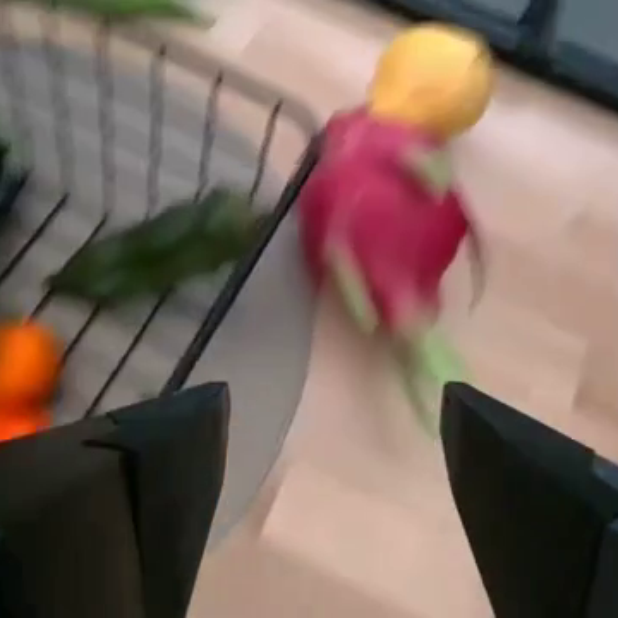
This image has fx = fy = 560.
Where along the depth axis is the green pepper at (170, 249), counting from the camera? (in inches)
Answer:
11.0 in
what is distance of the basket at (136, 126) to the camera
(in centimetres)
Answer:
37.4 cm
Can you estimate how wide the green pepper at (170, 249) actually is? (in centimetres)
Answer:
3.5 cm
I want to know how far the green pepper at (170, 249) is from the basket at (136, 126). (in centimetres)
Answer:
14.0 cm
